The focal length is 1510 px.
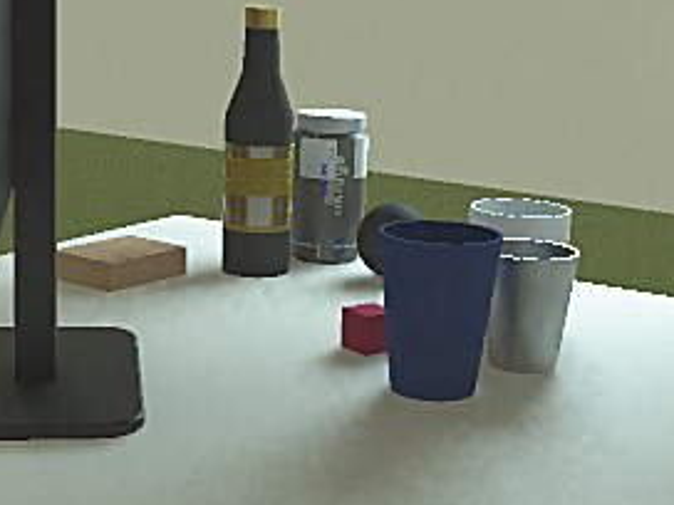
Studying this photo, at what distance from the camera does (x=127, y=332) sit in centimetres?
109.4

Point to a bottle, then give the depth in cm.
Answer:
(258,157), 129.6 cm

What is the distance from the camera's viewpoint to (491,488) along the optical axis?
0.844m

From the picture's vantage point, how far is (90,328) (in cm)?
110.3

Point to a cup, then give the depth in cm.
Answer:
(531, 305), 104.9 cm

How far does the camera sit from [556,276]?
1.045 metres

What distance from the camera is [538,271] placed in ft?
3.412

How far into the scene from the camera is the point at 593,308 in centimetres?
126.2

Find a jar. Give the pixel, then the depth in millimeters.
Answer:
[328, 184], 1359 millimeters

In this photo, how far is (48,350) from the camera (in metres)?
0.969
